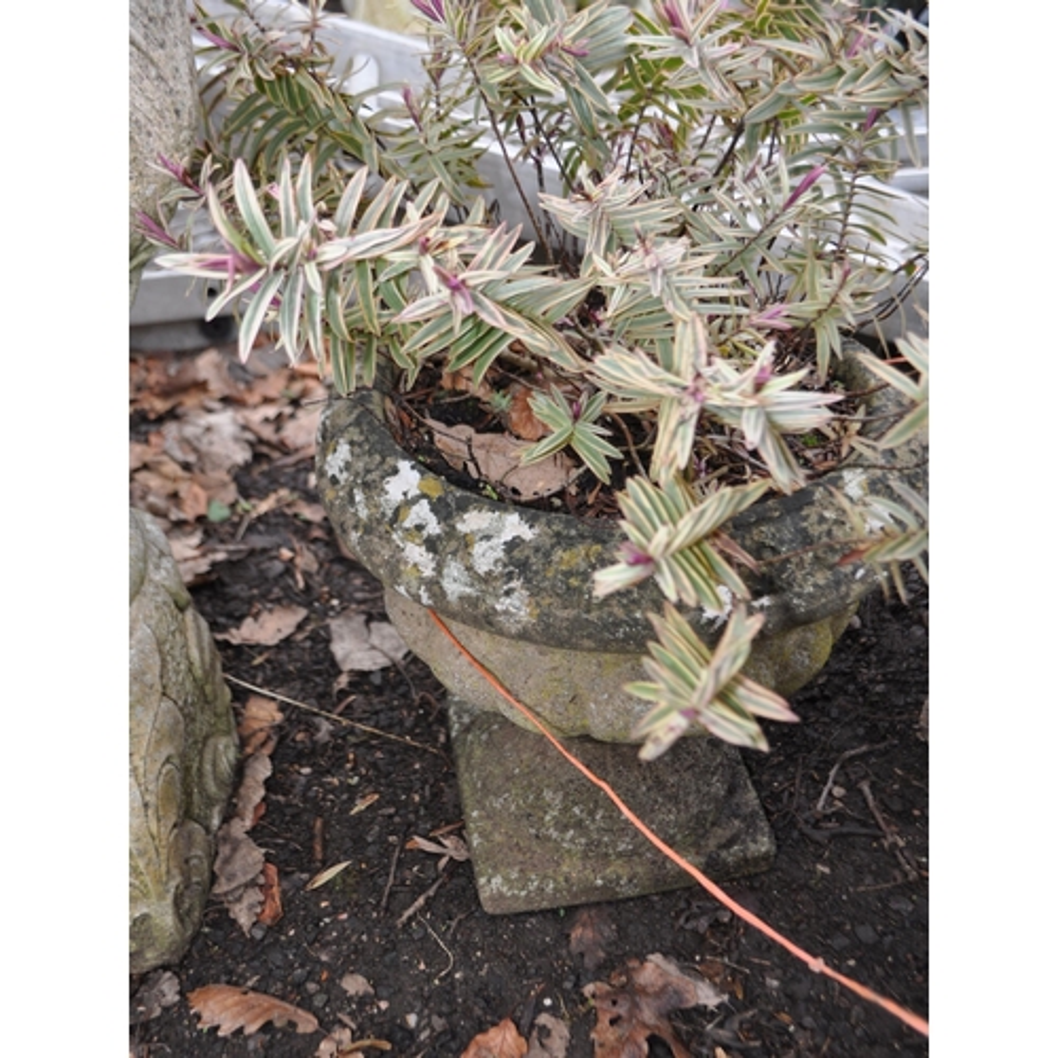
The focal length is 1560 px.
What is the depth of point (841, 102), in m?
0.907
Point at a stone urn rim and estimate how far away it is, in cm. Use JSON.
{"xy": [566, 546], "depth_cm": 90.9}
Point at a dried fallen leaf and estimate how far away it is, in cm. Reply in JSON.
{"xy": [242, 849], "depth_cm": 114.4}
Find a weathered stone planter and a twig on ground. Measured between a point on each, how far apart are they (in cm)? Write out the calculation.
Weathered stone planter: at (580, 661), depth ≈ 96.8 cm
Twig on ground: at (333, 716), depth ≈ 127.1 cm
Difference in the image plane ≈ 20.5 cm
Depth difference = 127.1 − 96.8 = 30.3 cm
Distance = √(difference in the image plane² + depth difference²) = √(20.5² + 30.3²) = 36.6 cm
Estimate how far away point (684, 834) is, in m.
1.094
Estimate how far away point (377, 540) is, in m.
0.952
